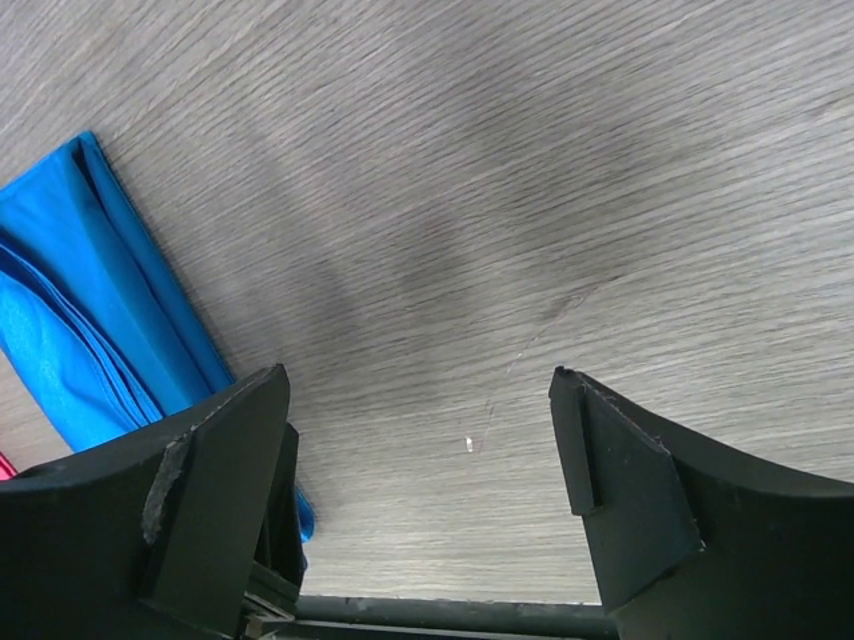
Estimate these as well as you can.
The sideways correction needed to align the end effector with the bright blue shiny cloth at x=104, y=340 is 173 millimetres to the left.
Counting only the direction the gripper points, the bright blue shiny cloth at x=104, y=340 is ahead of the jaw tips by 88 millimetres.
